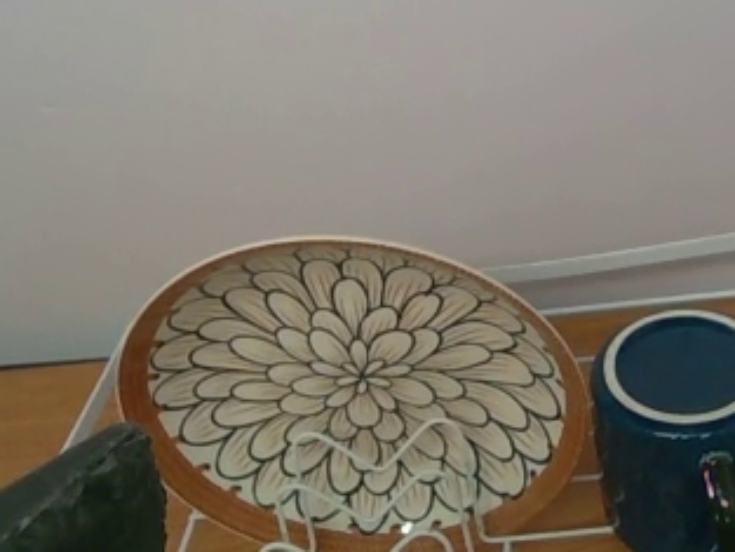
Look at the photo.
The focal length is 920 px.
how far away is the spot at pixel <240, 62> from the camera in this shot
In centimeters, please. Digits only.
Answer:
54.4
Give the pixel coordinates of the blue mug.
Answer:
<684, 423>
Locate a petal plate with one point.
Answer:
<355, 379>
